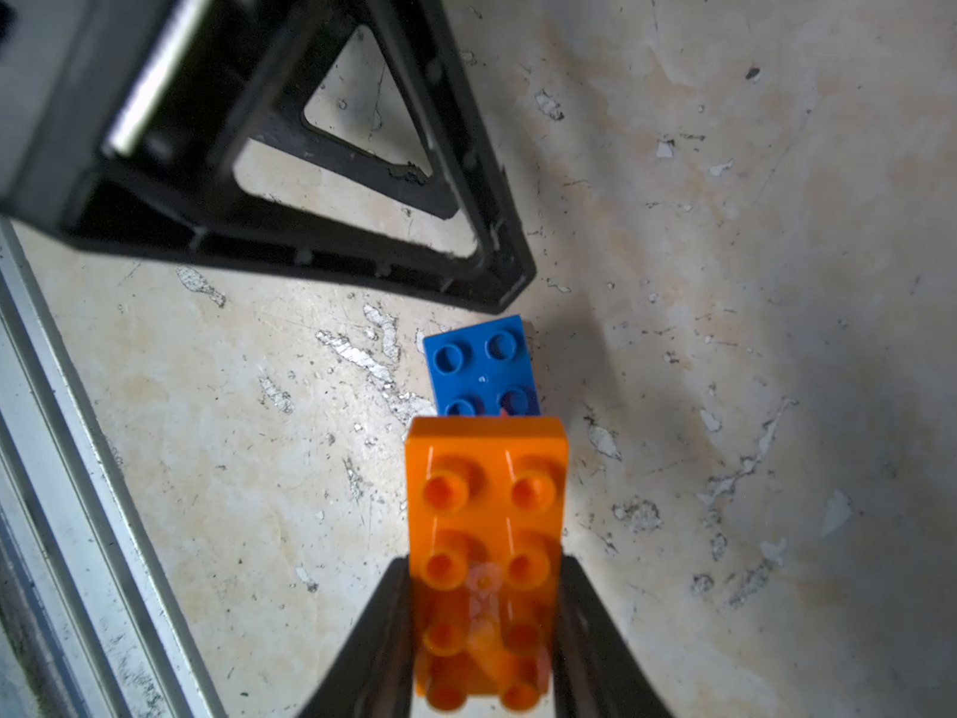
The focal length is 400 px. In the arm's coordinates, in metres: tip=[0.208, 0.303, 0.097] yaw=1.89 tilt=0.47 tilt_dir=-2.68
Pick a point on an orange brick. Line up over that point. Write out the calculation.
Orange brick: at (488, 492)
Going straight down, the gripper lands at: (472, 580)
Offset right in the image ≈ 0.004 m
Offset up in the image ≈ 0.025 m
Image right, in the arm's axes = (cos(yaw), sin(yaw)) = (cos(1.89), sin(1.89)) = (-0.314, 0.949)
Image up, in the arm's axes = (-sin(yaw), cos(yaw)) = (-0.949, -0.314)
Move = offset right × image right + offset up × image up = 0.004 × (-0.314, 0.949) + 0.025 × (-0.949, -0.314) = (-0.025, -0.004) m
Goal = tip + move = (0.208, 0.303) + (-0.025, -0.004) = (0.183, 0.299) m
Length of the move = √((-0.025)² + (-0.004)²) = 0.025 m
Already lined up (within 0.02 m)? 0.025 ≥ 0.02, so no
